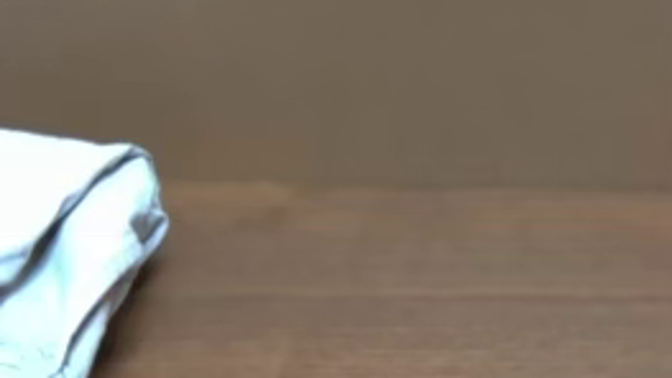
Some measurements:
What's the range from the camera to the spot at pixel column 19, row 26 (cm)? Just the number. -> 59.3
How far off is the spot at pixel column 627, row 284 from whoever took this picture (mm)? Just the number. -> 473
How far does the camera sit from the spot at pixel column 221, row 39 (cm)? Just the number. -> 58.7
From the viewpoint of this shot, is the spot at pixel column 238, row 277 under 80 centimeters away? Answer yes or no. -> yes
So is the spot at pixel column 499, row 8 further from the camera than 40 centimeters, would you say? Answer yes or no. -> yes
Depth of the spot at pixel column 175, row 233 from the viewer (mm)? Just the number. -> 550
